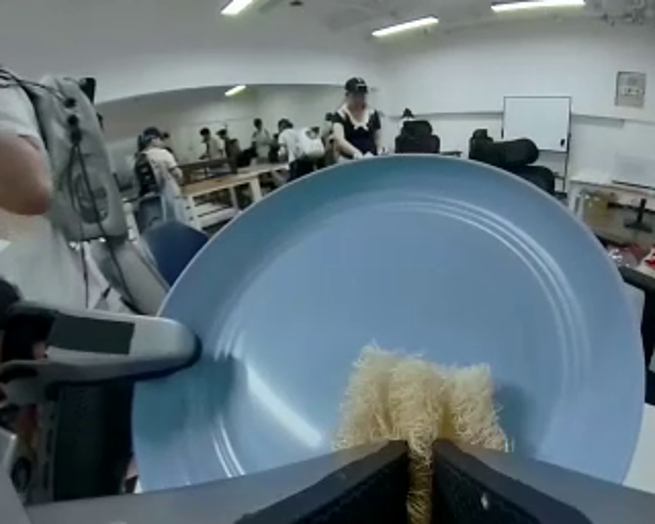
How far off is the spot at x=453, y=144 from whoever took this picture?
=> 5.57 m
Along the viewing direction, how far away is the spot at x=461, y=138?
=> 5.38 m
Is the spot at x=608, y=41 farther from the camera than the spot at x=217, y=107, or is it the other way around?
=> the spot at x=217, y=107
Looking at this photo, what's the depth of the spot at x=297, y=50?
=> 5.13 m
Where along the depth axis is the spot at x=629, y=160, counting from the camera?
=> 1.74 m
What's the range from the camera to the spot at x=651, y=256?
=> 1.12 m
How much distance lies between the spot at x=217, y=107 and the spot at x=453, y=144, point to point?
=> 4.39 m
